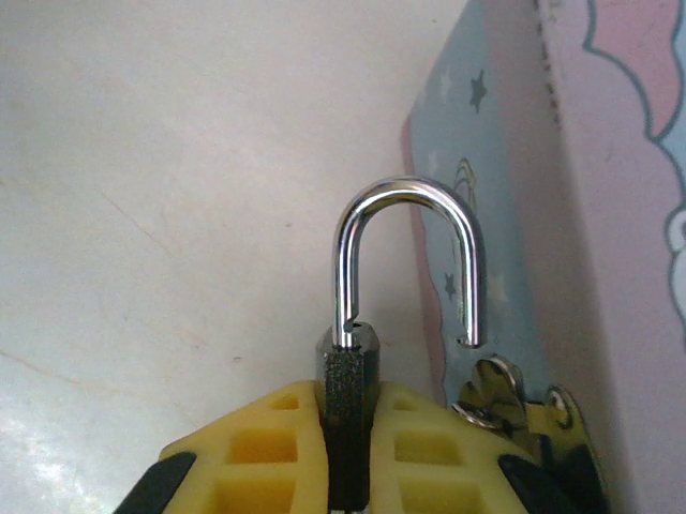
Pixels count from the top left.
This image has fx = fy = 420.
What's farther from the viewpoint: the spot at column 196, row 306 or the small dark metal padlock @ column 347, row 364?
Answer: That's the spot at column 196, row 306.
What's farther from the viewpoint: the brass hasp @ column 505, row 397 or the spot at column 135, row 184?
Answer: That's the spot at column 135, row 184.
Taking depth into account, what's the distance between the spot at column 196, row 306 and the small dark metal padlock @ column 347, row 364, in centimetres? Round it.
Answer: Around 6 centimetres.
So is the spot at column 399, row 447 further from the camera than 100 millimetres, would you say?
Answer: nope
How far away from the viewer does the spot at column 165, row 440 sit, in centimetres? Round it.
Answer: Somewhere near 11 centimetres.
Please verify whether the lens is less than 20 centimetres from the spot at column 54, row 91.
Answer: yep
